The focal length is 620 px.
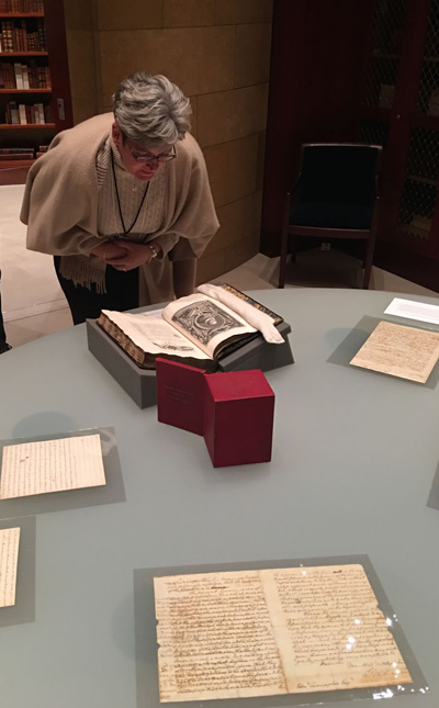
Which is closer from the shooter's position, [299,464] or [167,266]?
[299,464]

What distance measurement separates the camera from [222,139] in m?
3.45

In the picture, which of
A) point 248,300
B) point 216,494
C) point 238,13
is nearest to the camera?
point 216,494

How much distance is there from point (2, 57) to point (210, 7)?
3.35 m

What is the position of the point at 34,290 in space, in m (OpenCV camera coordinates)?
(-1.09, -0.37, 3.65)

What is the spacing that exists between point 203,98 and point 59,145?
5.76 feet

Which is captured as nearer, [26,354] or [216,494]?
[216,494]

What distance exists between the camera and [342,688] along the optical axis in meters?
0.77

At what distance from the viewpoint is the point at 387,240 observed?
13.2ft

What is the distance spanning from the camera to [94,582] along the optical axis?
35.4 inches

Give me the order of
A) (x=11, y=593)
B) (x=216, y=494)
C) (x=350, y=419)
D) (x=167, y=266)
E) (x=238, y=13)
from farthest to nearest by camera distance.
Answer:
(x=238, y=13)
(x=167, y=266)
(x=350, y=419)
(x=216, y=494)
(x=11, y=593)

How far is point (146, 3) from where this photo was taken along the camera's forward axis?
2.72 m

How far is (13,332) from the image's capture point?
3141mm

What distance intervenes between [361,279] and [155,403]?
290 cm

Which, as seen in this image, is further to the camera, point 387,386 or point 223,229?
point 223,229

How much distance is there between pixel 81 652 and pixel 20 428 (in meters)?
0.52

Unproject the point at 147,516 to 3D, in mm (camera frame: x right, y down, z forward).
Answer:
(-118, 267, 1022)

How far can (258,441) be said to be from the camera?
1136mm

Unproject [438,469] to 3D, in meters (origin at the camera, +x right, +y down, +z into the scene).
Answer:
(0.40, 0.21, 1.14)

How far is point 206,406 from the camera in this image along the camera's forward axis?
1169mm

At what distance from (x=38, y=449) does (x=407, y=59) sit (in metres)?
3.34

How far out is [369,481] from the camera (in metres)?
1.11

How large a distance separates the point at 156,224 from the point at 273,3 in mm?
2348
